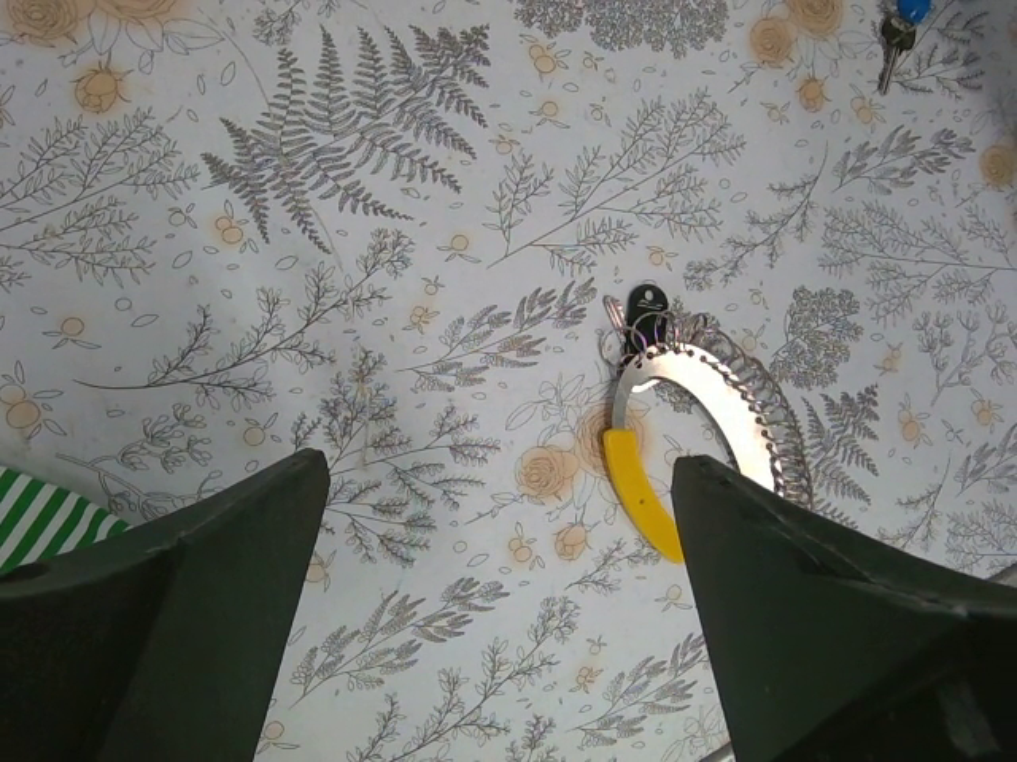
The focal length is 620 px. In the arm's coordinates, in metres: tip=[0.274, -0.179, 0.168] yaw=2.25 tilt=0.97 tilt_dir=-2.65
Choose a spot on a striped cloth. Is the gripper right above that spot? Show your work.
Striped cloth: pixel (48, 519)
Where the gripper would land: (419, 450)
Gap right in the image ≈ -0.153 m
Gap up in the image ≈ -0.028 m
Image right, in the arm's axes = (cos(yaw), sin(yaw)) = (cos(2.25), sin(2.25)) = (-0.628, 0.778)
Image up, in the arm's axes = (-sin(yaw), cos(yaw)) = (-0.778, -0.628)
Move = gap right · image right + gap up · image up = -0.153 · (-0.628, 0.778) + (-0.028) · (-0.778, -0.628) = (0.118, -0.101) m
Target = tip + move = (0.274, -0.179) + (0.118, -0.101) = (0.392, -0.280) m
Length of the move = √(0.118² + (-0.101)²) = 0.155 m
Lined up (within 0.02 m)? 0.155 ≥ 0.02, so no
